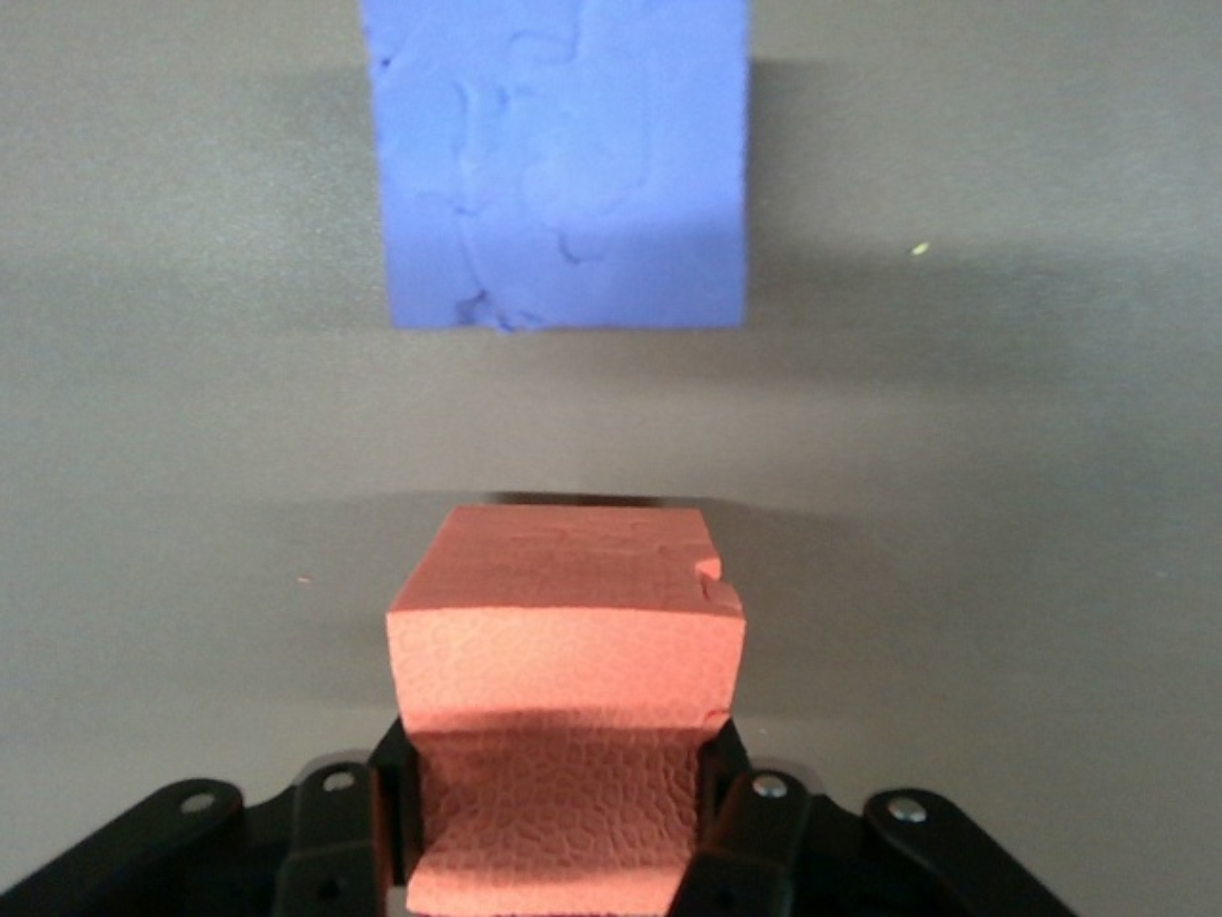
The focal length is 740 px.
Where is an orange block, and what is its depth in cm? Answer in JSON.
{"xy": [566, 639], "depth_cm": 12.9}
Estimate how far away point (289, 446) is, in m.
0.20
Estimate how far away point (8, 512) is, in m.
0.21
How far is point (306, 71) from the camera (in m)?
0.17
